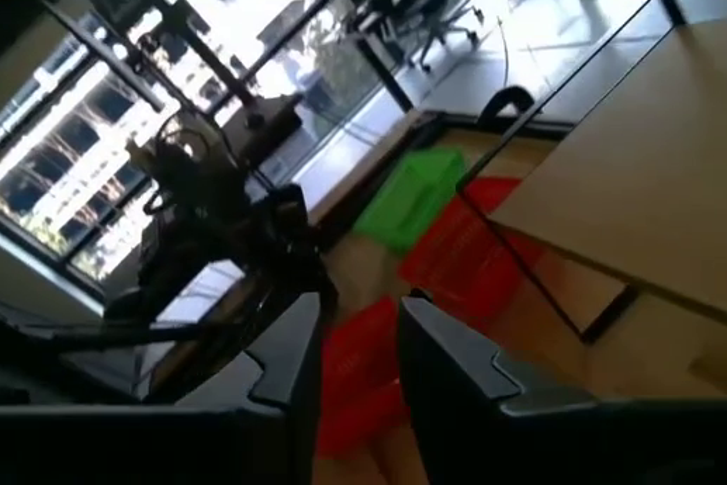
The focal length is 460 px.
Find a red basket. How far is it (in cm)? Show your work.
Position in the image: (363, 408)
Endpoints: (362, 311), (362, 442)
Size in the image = 442 − 311 = 131 px
Actual size ≈ 13.2 cm
Depth = focal length × actual size / size in the image = 460 × 13.2 / 131 = 46.4 cm
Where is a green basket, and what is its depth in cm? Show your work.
Position in the image: (401, 198)
Endpoints: (379, 241), (450, 147)
Size in the image = √((450 − 379)² + (241 − 147)²) = 118 px
Actual size ≈ 16.2 cm
Depth = focal length × actual size / size in the image = 460 × 16.2 / 118 = 63.2 cm
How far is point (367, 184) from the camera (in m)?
0.837
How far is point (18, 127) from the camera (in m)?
3.275
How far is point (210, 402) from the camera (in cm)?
5.7
